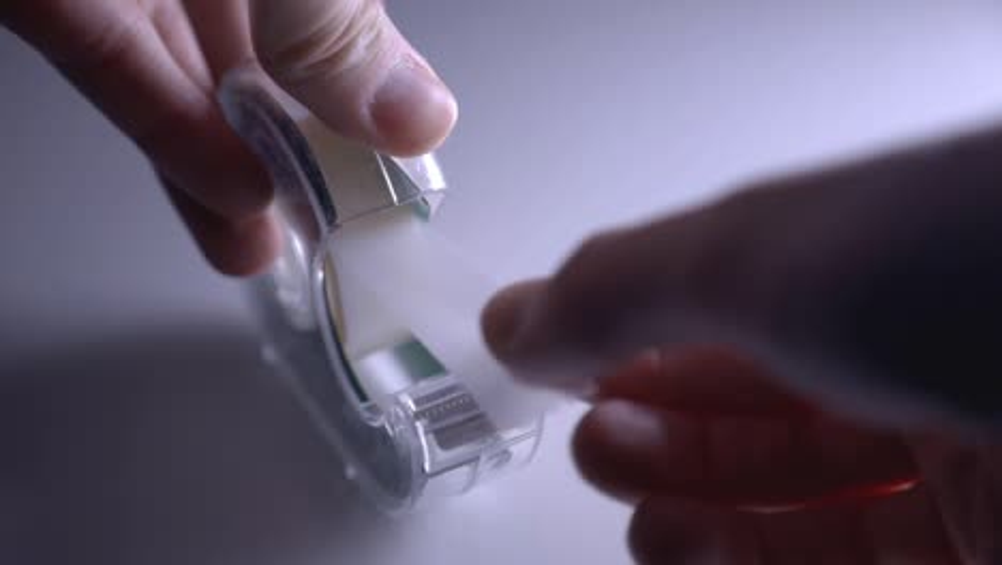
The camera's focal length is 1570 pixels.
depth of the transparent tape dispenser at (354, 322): 27.1 centimeters
